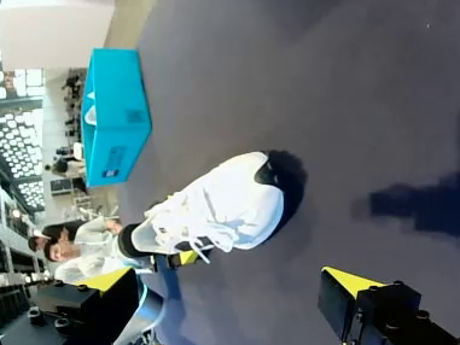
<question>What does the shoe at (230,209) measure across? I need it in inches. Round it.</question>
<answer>I'd estimate 4 in.</answer>
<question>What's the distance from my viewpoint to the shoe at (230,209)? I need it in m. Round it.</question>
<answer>It's about 0.27 m away.</answer>
